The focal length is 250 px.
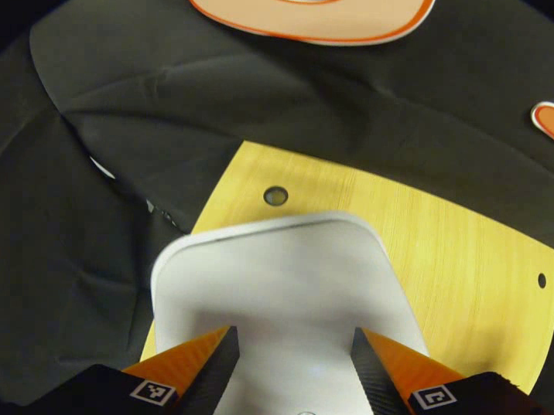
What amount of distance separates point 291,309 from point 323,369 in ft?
0.200

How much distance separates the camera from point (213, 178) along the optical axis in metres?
0.725

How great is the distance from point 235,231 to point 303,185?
39.6 centimetres

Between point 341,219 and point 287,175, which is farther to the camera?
point 287,175

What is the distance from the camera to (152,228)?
833mm

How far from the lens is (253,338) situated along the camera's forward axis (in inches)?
6.41

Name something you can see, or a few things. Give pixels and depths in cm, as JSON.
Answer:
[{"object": "white bin lid", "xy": [279, 290], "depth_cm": 18.4}]

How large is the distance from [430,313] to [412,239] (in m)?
0.207

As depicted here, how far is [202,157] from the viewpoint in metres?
0.647

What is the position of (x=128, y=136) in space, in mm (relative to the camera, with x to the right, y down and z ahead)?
(-362, -205, 503)

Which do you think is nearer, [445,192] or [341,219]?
[341,219]

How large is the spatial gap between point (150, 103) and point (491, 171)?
2.226 ft

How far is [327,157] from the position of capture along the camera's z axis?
57.7 cm

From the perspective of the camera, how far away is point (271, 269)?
19.4cm

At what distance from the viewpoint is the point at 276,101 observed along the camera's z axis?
0.404m

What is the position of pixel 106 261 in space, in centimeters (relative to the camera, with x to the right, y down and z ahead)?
(-52.2, 16.7, 60.5)

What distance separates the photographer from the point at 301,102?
1.274 ft

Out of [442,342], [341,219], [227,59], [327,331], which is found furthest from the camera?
[442,342]
